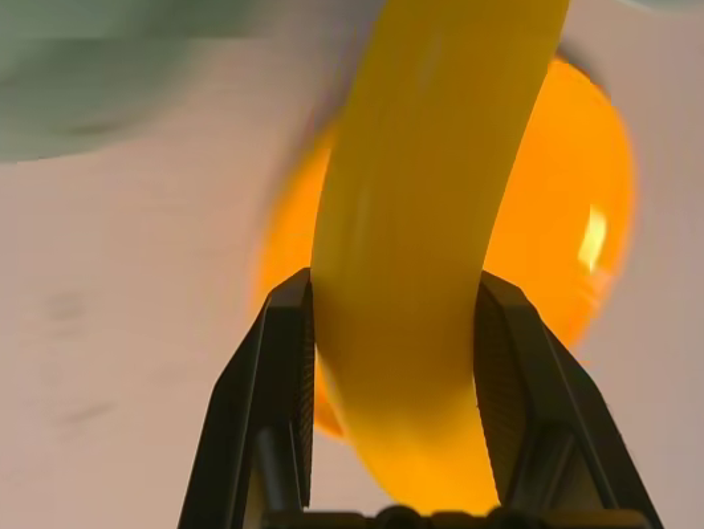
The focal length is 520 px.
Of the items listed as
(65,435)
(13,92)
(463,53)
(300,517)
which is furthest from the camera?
(65,435)

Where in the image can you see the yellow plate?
(582,188)

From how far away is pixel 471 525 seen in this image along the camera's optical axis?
0.06m

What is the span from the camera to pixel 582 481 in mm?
76

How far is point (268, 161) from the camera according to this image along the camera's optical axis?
0.20 m

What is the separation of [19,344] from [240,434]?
0.17 m

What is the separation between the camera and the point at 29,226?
0.18 meters

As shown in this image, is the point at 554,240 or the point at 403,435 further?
the point at 554,240

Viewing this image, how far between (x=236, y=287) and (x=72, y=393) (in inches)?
3.24

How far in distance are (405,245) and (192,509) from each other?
2.26 inches

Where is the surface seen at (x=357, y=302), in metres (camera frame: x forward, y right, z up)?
(0.106, 0.001, -0.008)

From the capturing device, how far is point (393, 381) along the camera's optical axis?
10.9 cm

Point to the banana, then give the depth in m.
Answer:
[430, 202], 0.099 m

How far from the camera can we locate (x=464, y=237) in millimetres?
103

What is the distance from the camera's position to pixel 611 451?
0.08 meters

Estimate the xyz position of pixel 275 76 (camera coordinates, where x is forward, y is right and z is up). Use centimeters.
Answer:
(18.7, -2.8, 6.8)

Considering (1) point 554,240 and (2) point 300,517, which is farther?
(1) point 554,240

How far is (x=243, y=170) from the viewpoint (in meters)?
0.20

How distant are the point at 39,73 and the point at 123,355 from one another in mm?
114
